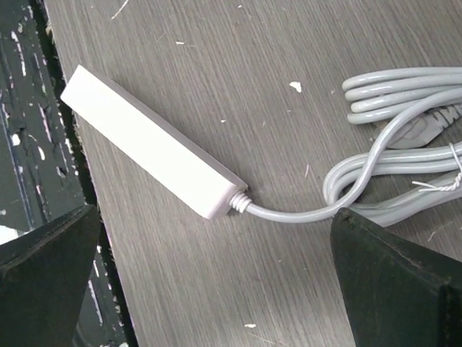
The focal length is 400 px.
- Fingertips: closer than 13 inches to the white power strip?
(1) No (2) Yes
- 2
